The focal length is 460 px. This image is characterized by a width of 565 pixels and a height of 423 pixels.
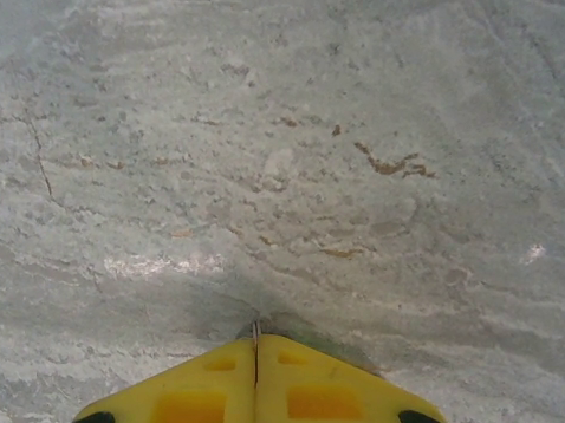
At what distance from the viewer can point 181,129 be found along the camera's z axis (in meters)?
0.095

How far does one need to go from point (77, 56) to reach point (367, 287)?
0.258ft

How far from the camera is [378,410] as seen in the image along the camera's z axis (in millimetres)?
66

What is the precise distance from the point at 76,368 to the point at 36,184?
50 millimetres

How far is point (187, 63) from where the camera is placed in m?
0.090

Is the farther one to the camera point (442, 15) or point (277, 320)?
point (277, 320)

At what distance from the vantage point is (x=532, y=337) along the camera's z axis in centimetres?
9.9

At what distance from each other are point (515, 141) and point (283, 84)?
0.146ft

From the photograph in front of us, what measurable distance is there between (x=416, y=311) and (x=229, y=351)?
0.041m

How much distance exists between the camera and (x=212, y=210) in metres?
0.100

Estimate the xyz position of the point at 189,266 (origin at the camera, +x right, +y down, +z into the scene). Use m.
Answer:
(-0.021, 0.013, 0.105)

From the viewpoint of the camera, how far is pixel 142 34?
89mm

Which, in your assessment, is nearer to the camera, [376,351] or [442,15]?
[442,15]

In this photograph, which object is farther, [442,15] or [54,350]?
[54,350]

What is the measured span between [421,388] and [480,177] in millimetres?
49

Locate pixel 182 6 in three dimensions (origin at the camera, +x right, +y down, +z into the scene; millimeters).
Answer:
(-19, -40, 87)

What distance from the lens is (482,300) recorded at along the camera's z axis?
3.87 inches

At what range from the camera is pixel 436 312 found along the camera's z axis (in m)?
0.101

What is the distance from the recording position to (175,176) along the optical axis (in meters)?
0.098

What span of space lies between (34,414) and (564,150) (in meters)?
0.145

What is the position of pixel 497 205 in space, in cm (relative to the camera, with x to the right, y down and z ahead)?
(4.1, -0.1, 9.2)
